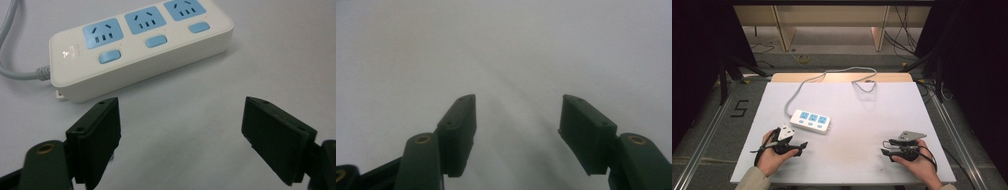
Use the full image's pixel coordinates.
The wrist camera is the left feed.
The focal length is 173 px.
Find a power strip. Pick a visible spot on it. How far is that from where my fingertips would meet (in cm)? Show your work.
Where the fingertips would meet: pixel (182, 106), depth: about 11.4 cm
Power strip: pixel (138, 44), depth: about 15.1 cm
Ahead = object depth - fingertip depth = 15.1 - 11.4 = 3.7 cm
Right of the fingertips: about -3.6 cm
Down from the fingertips: about -5.3 cm
Total distance = sqrt(ahead^2 + right^2 + down^2) = sqrt(3.7^2 + (-3.6)^2 + (-5.3)^2) = 7.4 cm
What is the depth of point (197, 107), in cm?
14.9
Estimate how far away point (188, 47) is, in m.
0.151
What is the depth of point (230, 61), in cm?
17.3
